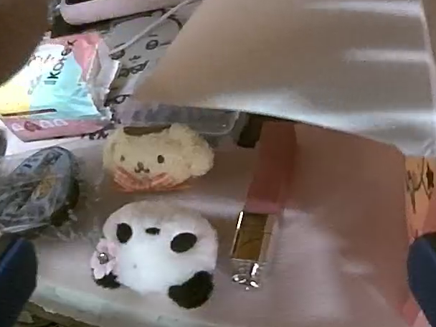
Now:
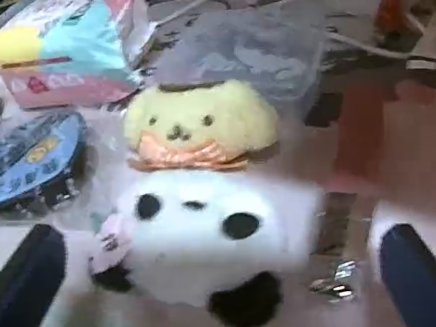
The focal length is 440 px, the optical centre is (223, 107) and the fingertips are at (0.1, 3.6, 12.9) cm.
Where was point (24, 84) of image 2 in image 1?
[21, 126]
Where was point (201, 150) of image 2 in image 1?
[158, 180]
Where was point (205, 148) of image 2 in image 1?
[160, 178]
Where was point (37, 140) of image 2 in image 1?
[41, 177]
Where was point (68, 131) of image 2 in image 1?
[62, 169]
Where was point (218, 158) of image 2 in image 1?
[170, 184]
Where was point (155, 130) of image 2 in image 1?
[124, 165]
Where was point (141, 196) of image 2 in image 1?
[118, 224]
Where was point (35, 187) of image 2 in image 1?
[46, 218]
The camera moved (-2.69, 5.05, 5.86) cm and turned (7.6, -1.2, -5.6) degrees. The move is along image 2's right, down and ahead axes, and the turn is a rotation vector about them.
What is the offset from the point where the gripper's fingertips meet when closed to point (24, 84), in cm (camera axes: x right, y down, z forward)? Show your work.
Same point in image 1: (21, 126)
Lens distortion: large, but it has little effect on this depth
Corrected for the turn = (21, 126) rotated by (-7.6, 1.2, 5.6) degrees = (26, 165)
Disparity in y = 165 - 84 = 81 px
Pixels from centre = 165 - 107 = 58 px
Depth = (focal length × move down - pixels from centre × move ahead) / disparity = (440 × 5.05 - 58 × 5.86) / 81 = (2222 - 339.88) / 81 = 1882.12 / 81 = 23.2 cm
Right of the camera ≈ -11.4 cm
Down from the camera ≈ -1.3 cm
Offset = (right, down, depth) - fingertips = (-11.4, -1.3, 23.2) - (0.1, 3.6, 12.9) = (-11.5, -4.9, 10.3) cm
Between the fingers? no
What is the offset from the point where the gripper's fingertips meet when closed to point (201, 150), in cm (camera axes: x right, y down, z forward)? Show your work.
Same point in image 1: (158, 180)
Lens distortion: small
Corrected for the turn = (158, 180) rotated by (-7.6, 1.2, 5.6) degrees = (156, 235)
Disparity in y = 235 - 150 = 85 px
Pixels from centre = 235 - 107 = 128 px
Depth = (focal length × move down - pixels from centre × move ahead) / disparity = (440 × 5.05 - 128 × 5.86) / 85 = (2222 - 750.08) / 85 = 1471.92 / 85 = 17.3 cm
Right of the camera = (x - centre x) × depth / focal length = (201 - 223) × 17.3 / 440 = -0.9 cm
Down from the camera = (y - centre y) × depth / focal length = (150 - 107) × 17.3 / 440 = 1.7 cm
Offset = (right, down, depth) - fingertips = (-0.9, 1.7, 17.3) - (0.1, 3.6, 12.9) = (-1.0, -1.9, 4.4) cm
Between the fingers? no
